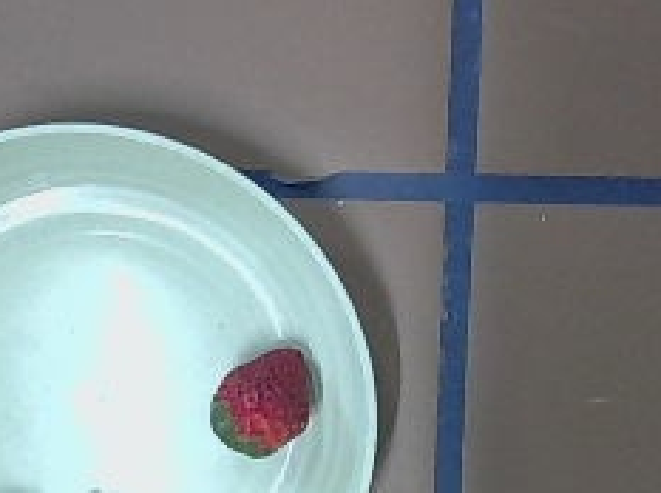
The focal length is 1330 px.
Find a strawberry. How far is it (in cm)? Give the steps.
Position in the image: (259, 403)
Edges: (217, 430), (309, 379)
Size in pixels = √((309 − 217)² + (430 − 379)²) = 105 px
Actual size ≈ 3.5 cm
Distance = focal length × actual size ÷ size in pixels = 1330 × 3.5 ÷ 105 = 44.3 cm
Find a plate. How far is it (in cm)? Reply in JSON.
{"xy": [32, 318], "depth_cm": 46.2}
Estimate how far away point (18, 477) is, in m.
0.474
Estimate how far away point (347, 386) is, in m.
0.447
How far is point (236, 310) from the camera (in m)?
0.455
